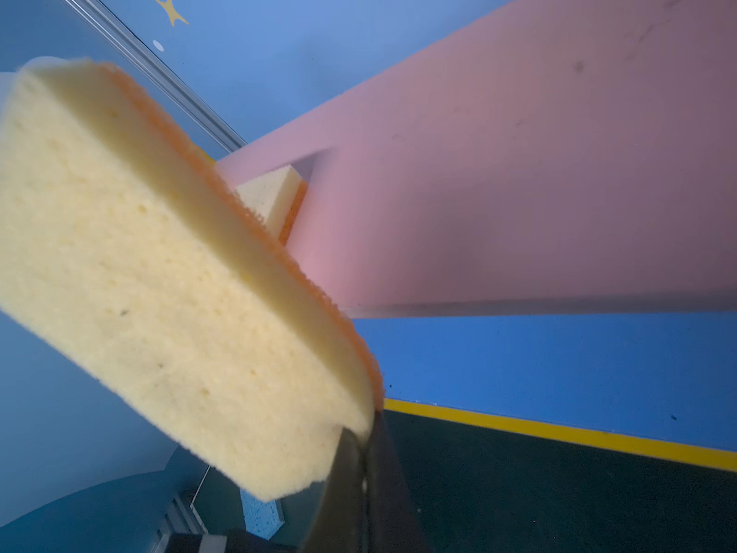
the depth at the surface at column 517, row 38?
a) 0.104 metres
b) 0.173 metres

b

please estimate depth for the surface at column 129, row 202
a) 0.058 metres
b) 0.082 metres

a

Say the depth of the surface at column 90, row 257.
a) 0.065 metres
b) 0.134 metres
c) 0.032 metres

a

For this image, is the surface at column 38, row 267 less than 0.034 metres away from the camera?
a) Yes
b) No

b

